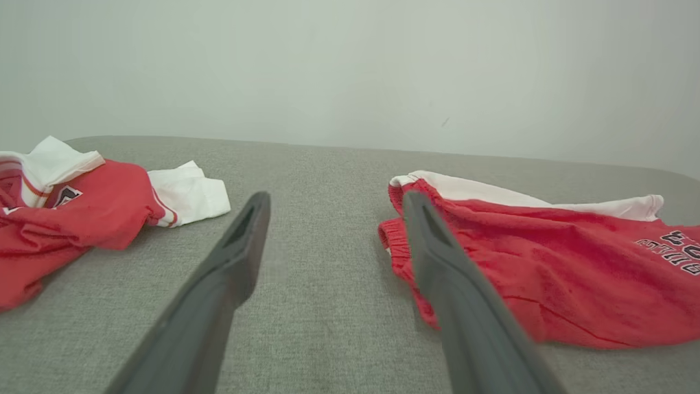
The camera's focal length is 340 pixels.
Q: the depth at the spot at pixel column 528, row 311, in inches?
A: 7.8 inches
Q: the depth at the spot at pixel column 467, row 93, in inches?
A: 23.8 inches
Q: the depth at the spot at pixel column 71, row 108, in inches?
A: 20.3 inches
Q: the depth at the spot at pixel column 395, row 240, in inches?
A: 9.4 inches
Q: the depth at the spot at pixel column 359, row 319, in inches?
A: 8.4 inches
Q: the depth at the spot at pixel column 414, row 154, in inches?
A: 17.8 inches
